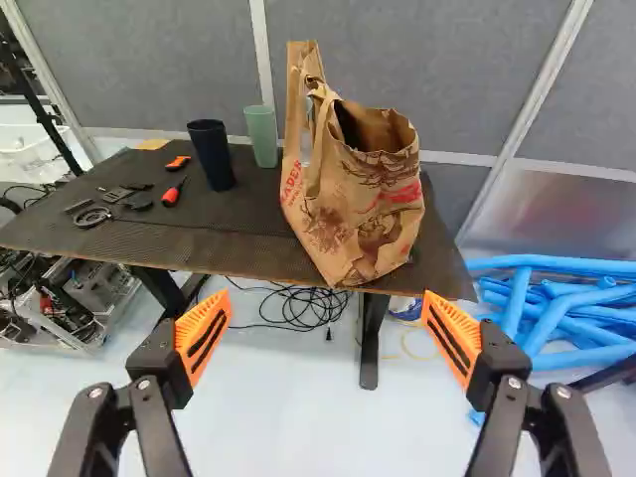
Q: Work out how far the table at 234,229 is from the camera's viewpoint. Use a full sentence.
A: The distance from the camera to the table at 234,229 comes out to 55.5 centimetres.
Q: Depth reading at the spot at 211,76? Use a full sentence.
A: The spot at 211,76 is at a depth of 80.0 centimetres.
Q: What's the z-distance of the spot at 170,447 from the camera? Use a full sentence.
A: The estimated depth of the spot at 170,447 from the camera is 8.2 centimetres.
Q: Give me the direct distance from the spot at 216,341 to the table at 234,229. Use a full sentence.
A: The distance from the spot at 216,341 to the table at 234,229 is 44.1 centimetres.
Q: Estimate how far the spot at 170,447 lies from the spot at 272,31 in the physical scene. Use a full sentence.
A: The actual distance between the spot at 272,31 and the spot at 170,447 is close to 94.3 centimetres.
Q: farther from camera: the spot at 216,341 or the spot at 272,31? Use a full sentence.
A: Of the pair the spot at 216,341 and the spot at 272,31, the one farther out is the spot at 272,31.
